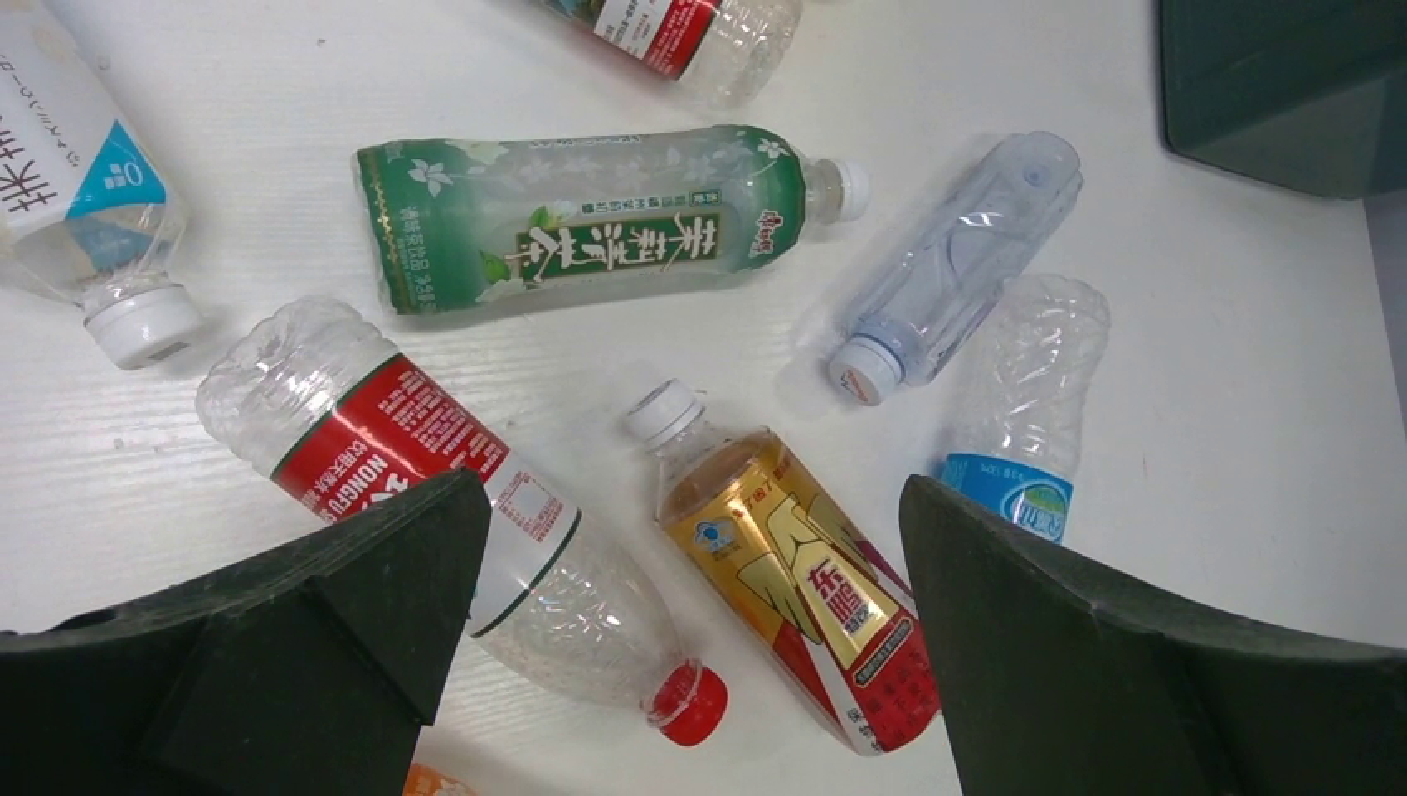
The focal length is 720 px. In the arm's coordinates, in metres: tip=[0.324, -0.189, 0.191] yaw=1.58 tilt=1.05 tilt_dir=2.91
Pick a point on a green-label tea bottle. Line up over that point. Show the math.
Green-label tea bottle: at (647, 214)
Where the gripper would land: (552, 485)
Gap right in the picture ~ 0.024 m
Gap up in the picture ~ 0.106 m
Picture right, in the arm's axes = (cos(yaw), sin(yaw)) = (cos(1.58), sin(1.58)) = (-0.009, 1.000)
Picture up, in the arm's axes = (-sin(yaw), cos(yaw)) = (-1.000, -0.009)
Move = gap right * picture right + gap up * picture up = 0.024 * (-0.009, 1.000) + 0.106 * (-1.000, -0.009) = (-0.106, 0.023) m
New position = tip + move = (0.324, -0.189) + (-0.106, 0.023) = (0.218, -0.166) m
Length of the move = sqrt((-0.106)**2 + 0.023**2) = 0.108 m
Lined up already (within 0.02 m)? 0.108 >= 0.02, so no
